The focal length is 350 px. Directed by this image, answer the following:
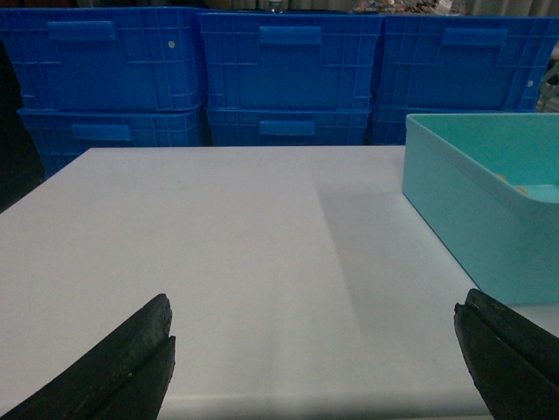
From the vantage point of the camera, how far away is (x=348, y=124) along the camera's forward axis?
26.03 inches

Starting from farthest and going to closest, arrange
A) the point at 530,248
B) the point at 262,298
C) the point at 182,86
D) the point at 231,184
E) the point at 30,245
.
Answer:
the point at 182,86 → the point at 231,184 → the point at 30,245 → the point at 262,298 → the point at 530,248

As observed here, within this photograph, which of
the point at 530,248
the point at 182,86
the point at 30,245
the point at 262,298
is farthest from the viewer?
the point at 182,86

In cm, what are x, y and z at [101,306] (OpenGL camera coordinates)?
(-15.4, -7.4, -29.2)

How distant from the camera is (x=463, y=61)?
622 mm

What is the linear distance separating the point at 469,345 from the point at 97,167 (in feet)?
1.890

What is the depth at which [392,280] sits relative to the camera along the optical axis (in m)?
0.320

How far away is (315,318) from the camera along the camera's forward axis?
279mm

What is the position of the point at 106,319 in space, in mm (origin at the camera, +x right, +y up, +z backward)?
(-144, -81, -279)

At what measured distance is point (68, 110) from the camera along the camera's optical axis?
24.14 inches

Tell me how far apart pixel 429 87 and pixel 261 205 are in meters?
0.423

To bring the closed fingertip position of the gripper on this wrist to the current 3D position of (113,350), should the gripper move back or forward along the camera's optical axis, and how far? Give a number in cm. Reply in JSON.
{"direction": "back", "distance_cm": 2.6}

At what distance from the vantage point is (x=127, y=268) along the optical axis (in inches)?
13.23

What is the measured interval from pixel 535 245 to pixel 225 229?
0.286m

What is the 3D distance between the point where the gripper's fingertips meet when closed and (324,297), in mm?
207

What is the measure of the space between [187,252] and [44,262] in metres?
0.136

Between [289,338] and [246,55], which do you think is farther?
[246,55]

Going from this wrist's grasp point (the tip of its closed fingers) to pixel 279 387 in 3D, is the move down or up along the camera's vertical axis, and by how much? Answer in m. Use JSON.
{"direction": "down", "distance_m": 0.087}

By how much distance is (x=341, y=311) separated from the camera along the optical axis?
286 millimetres

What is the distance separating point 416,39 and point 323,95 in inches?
7.24

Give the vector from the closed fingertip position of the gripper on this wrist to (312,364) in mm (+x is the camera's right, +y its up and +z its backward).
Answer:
(8, -78, -143)

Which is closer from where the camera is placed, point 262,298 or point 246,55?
point 262,298

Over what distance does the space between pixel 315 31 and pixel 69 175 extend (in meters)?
0.440

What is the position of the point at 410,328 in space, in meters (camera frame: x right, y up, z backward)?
(0.095, -0.085, -0.270)

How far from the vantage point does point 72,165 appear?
0.544m

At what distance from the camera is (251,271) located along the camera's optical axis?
0.330 metres

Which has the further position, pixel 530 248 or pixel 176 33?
pixel 176 33
